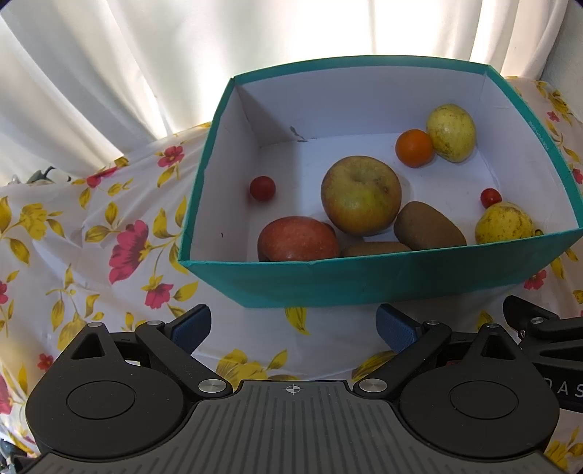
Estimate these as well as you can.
How much distance separates the camera from the white cloth at pixel (x=91, y=204) in cm?
Approximately 32.5 centimeters.
How much distance separates the camera from point (x=104, y=72) in cm?
Approximately 23.9 centimeters.
How much distance separates the camera from point (x=324, y=150) in cm?
Approximately 30.8 centimeters.
